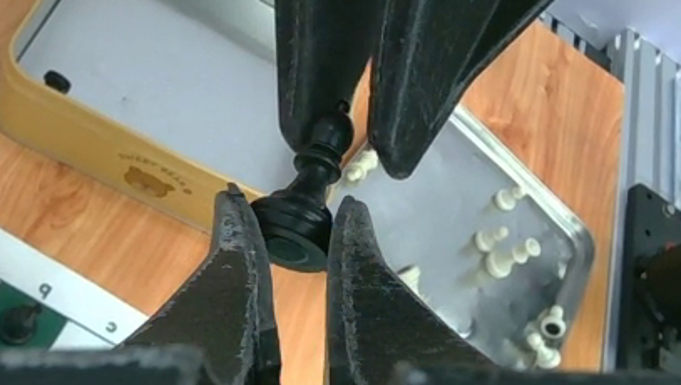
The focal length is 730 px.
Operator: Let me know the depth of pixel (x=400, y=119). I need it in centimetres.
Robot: Looks like 13.9 centimetres.
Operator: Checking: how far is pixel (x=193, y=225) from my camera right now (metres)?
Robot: I'd estimate 0.406 metres.
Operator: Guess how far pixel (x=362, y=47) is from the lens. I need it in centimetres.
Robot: Close to 15.9 centimetres.
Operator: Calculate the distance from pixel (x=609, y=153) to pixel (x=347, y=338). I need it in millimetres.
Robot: Around 615 millimetres, point to point.
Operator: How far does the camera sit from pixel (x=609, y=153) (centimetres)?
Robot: I'd estimate 64.6 centimetres.
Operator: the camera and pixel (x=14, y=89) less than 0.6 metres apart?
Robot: Yes.
